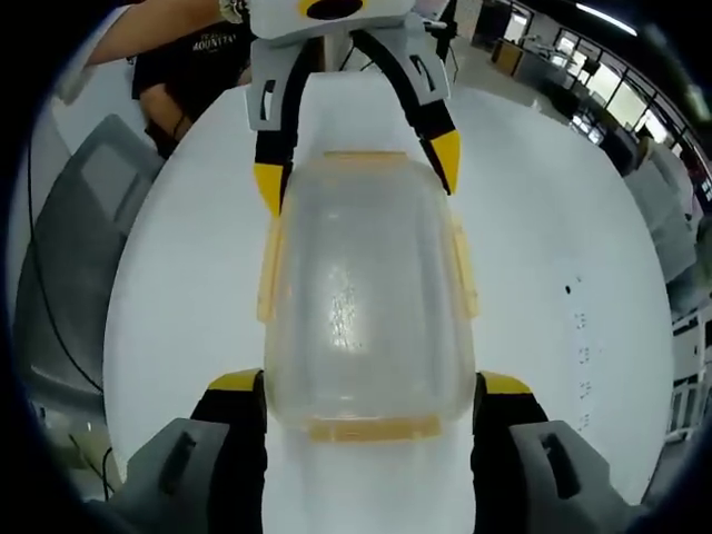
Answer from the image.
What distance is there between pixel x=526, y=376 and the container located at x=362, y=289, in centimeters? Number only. 18
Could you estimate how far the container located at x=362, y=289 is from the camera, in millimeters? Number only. 146
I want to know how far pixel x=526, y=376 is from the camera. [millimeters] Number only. 165
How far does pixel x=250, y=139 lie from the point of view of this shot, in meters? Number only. 0.27
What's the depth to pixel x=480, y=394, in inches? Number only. 3
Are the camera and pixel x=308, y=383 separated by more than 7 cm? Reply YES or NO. YES.
